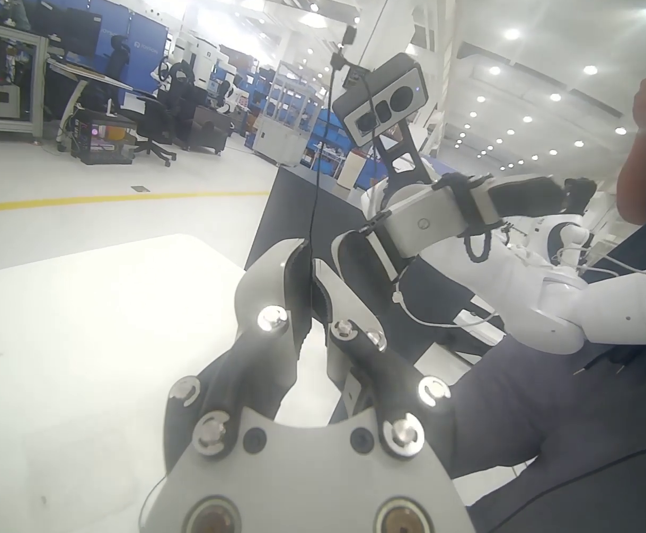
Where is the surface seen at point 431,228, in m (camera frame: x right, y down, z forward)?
(0.083, -0.029, 0.197)

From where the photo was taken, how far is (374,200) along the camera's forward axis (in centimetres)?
31.9

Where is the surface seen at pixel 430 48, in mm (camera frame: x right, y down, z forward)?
(2121, -4305, 4798)

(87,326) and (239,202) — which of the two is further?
(239,202)

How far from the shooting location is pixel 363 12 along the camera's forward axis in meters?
4.203

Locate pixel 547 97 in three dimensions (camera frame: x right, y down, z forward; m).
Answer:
(4.453, -3.351, 4.734)

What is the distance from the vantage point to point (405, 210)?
0.647 ft

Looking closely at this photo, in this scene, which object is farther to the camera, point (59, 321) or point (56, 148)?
point (56, 148)

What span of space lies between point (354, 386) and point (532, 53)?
257.60 inches

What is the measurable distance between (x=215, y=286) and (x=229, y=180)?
10.937 feet

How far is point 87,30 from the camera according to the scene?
178.5 cm

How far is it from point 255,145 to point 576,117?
21.693 ft

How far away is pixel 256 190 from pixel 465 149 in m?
5.251

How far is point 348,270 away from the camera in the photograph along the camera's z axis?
0.199m

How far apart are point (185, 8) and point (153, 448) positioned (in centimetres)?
753.5

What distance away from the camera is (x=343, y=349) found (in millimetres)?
81

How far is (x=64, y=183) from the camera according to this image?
71.51 inches

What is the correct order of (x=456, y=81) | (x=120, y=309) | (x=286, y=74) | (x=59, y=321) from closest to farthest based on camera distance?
(x=59, y=321), (x=120, y=309), (x=286, y=74), (x=456, y=81)

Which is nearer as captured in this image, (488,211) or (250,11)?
(488,211)

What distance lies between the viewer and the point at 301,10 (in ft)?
16.743

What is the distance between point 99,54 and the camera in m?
2.546

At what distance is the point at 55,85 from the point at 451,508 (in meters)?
3.603

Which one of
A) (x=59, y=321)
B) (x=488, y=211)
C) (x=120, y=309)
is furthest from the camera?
(x=120, y=309)
